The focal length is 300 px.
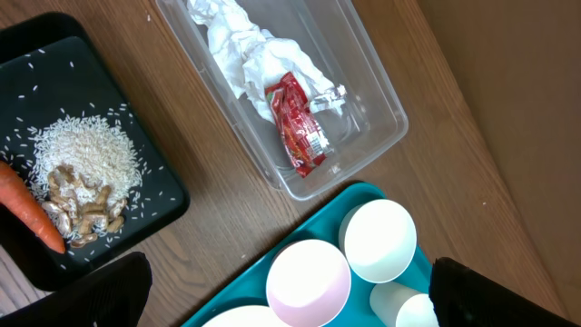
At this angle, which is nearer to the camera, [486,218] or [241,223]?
[241,223]

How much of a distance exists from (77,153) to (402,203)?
47.4 cm

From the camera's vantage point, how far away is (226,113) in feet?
1.357

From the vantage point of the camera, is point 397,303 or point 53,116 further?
point 397,303

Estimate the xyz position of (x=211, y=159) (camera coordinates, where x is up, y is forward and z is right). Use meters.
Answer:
(0.007, 0.407, -0.110)

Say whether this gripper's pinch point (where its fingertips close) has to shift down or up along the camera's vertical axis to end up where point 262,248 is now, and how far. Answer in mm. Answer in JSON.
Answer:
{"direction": "down", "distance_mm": 87}

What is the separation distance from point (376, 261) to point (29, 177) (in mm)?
469

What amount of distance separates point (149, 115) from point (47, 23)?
14.2 cm

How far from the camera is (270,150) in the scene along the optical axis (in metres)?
0.426

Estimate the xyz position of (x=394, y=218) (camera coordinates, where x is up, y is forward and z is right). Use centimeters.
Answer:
(-8.2, 44.7, 15.6)

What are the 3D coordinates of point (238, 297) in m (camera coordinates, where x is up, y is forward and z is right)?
(-0.186, 0.411, -0.074)

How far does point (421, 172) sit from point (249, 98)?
32.0 cm

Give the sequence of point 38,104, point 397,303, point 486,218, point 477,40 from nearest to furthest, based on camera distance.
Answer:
point 38,104
point 397,303
point 477,40
point 486,218

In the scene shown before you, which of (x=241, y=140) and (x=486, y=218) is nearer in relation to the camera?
(x=241, y=140)

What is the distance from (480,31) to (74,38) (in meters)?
0.565

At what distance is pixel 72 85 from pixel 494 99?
0.621 meters

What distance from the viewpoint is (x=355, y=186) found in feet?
1.507

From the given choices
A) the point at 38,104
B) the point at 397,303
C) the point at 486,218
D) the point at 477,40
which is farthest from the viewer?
the point at 486,218

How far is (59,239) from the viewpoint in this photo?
1.131 feet

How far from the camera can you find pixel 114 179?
364 millimetres

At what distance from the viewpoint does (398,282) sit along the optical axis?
48.8cm

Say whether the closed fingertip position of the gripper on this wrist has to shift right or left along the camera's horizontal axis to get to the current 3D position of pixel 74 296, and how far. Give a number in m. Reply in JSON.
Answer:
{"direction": "left", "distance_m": 0.047}

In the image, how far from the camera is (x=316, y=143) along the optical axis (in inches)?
16.65

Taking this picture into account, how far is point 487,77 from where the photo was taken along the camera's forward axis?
479 mm

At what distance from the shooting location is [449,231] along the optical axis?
1.722ft

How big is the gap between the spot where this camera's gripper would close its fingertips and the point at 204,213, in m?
0.331

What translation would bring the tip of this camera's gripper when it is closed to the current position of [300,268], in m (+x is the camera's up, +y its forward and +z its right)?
(-0.113, 0.322, 0.014)
